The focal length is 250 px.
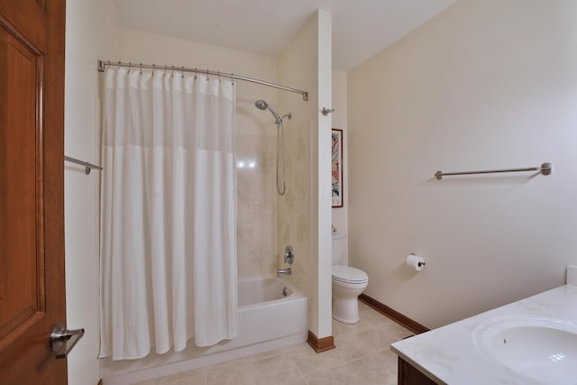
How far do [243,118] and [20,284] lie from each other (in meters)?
2.17

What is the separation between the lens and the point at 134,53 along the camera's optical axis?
215 cm

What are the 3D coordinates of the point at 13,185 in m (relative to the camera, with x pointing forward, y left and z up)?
(0.52, 0.58, 0.02)

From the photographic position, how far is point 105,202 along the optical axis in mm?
1496

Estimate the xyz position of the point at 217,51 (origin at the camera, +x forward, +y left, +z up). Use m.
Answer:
(2.42, 0.69, 1.37)

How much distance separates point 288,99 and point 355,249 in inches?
69.2

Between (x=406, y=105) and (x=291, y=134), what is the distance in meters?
1.04

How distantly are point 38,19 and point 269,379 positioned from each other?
1.96 m

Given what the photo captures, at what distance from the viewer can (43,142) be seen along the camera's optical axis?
61cm

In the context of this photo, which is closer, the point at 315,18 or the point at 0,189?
the point at 0,189

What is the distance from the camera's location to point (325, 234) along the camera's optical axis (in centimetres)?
191

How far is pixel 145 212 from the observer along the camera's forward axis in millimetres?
1583

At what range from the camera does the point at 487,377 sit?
2.11 ft

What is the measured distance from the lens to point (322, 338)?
1891mm

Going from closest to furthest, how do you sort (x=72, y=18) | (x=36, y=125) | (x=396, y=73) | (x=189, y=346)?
(x=36, y=125), (x=72, y=18), (x=189, y=346), (x=396, y=73)

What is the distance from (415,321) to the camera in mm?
2129

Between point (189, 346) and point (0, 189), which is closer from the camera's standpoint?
point (0, 189)

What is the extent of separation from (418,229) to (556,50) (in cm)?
136

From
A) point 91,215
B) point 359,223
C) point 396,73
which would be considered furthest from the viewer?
point 359,223

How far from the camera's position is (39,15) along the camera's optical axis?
0.60m

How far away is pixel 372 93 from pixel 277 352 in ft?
8.20

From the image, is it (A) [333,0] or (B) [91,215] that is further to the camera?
(A) [333,0]

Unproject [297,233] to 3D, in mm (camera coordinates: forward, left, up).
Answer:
(2209, -76, -368)
